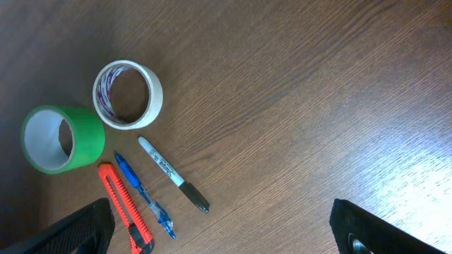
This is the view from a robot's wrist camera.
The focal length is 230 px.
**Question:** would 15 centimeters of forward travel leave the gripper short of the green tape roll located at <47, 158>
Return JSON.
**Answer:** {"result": true}

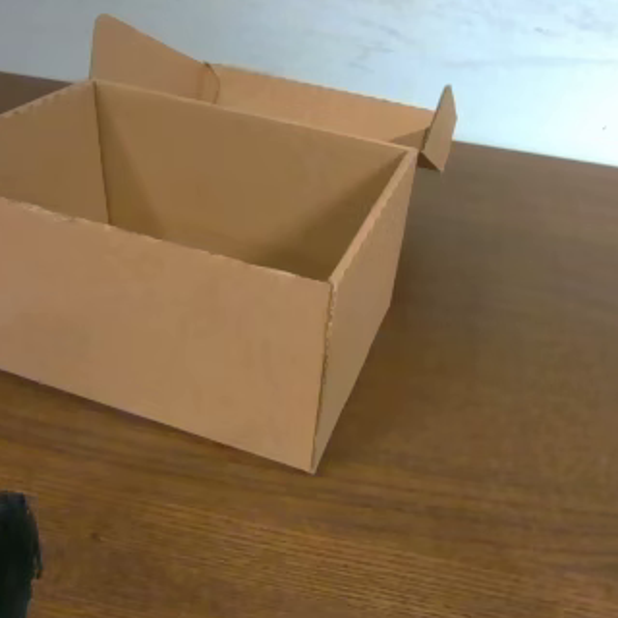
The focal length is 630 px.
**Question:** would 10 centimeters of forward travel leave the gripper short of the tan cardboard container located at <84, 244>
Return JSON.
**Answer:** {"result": true}

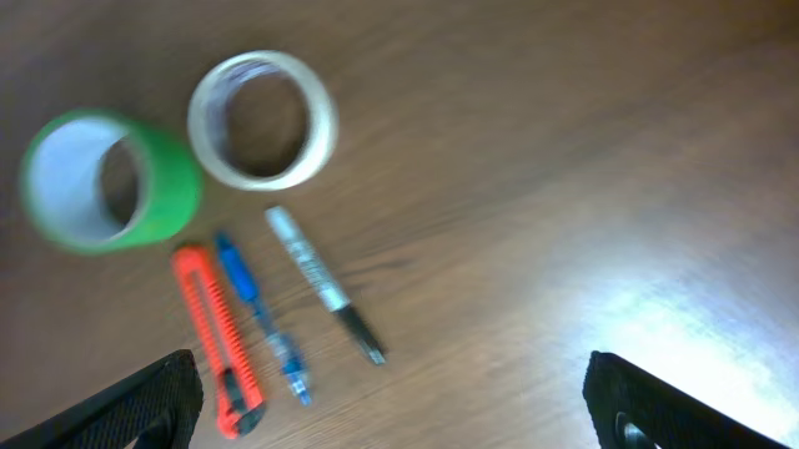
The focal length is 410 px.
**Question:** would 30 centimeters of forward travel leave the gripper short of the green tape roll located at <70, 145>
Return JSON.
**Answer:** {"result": false}

